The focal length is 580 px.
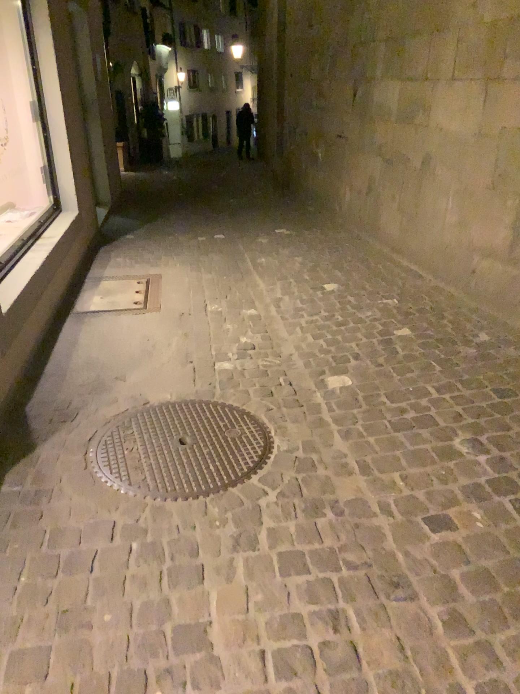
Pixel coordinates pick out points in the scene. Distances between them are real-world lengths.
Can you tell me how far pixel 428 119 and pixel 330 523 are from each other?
125 inches

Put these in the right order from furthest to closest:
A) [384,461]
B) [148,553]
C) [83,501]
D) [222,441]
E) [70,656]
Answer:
1. [222,441]
2. [384,461]
3. [83,501]
4. [148,553]
5. [70,656]

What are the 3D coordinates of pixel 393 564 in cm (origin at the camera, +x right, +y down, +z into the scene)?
(40, 67, 173)

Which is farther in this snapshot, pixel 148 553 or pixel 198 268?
pixel 198 268

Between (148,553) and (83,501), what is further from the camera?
(83,501)

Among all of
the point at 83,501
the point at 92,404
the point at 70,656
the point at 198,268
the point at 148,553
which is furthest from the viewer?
the point at 198,268

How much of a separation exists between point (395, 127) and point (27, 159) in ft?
9.07

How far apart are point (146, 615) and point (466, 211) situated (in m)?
3.02

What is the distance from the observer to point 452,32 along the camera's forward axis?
3.65 meters

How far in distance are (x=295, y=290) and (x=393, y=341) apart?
1.05 metres

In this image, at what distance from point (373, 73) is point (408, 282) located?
2092 millimetres

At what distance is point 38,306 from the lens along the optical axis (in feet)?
10.1

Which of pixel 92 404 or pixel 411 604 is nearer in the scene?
pixel 411 604

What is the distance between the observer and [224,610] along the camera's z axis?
5.21 ft

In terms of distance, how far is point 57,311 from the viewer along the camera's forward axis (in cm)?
347

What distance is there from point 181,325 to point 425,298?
1.57m

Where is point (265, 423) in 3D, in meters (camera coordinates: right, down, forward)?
(0.03, 0.36, 2.47)

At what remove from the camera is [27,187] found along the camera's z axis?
150 inches

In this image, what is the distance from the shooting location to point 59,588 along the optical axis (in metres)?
1.66

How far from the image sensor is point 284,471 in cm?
215

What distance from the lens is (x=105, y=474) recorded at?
2.13 m

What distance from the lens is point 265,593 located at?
1.64 m

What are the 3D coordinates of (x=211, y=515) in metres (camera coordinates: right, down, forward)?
(-0.16, 0.59, 1.93)
